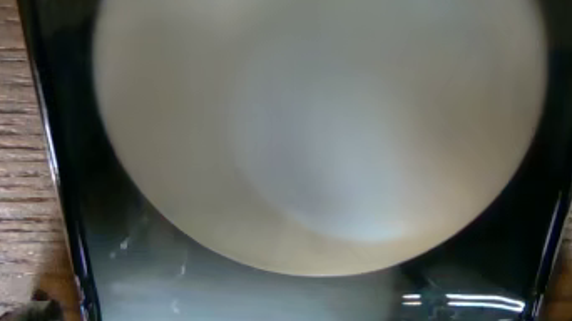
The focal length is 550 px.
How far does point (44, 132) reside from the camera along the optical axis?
0.081 meters

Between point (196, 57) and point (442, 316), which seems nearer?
point (196, 57)

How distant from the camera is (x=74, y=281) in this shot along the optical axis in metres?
0.094

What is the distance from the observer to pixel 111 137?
0.256 feet

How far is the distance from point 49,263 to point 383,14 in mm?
68

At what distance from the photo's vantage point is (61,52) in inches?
2.90

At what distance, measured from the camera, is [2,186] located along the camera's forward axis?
3.40 inches

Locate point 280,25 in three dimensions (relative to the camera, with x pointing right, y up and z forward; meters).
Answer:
(-0.001, 0.017, 0.067)

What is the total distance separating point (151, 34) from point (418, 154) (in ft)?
0.127

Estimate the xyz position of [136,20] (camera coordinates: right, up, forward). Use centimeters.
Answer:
(-1.9, 1.8, 6.9)

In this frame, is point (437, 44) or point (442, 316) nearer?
point (437, 44)

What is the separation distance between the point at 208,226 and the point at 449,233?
3.6cm

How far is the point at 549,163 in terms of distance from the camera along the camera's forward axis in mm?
76

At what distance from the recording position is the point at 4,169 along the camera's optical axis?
0.279 feet

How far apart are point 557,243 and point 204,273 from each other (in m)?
0.057

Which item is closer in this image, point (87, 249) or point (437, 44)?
point (437, 44)

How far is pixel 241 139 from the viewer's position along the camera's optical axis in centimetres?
7.5

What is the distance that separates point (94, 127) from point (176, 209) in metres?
0.016

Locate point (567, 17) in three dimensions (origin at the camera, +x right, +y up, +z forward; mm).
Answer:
(36, 18, 67)

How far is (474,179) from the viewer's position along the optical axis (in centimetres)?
7.6
